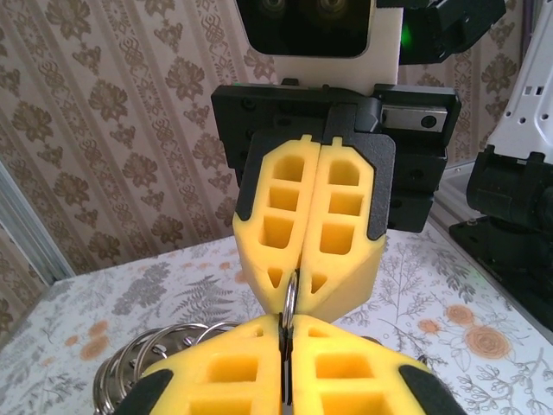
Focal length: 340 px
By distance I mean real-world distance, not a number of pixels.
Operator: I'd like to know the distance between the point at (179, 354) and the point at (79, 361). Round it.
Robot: ~50 cm
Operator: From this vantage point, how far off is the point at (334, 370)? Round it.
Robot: 7 cm from the camera.
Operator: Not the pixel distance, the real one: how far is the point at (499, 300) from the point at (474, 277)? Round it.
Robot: I'd say 4 cm.
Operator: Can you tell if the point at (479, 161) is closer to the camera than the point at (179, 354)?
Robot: nope
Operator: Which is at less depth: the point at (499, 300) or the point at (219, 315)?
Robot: The point at (499, 300), it seems.
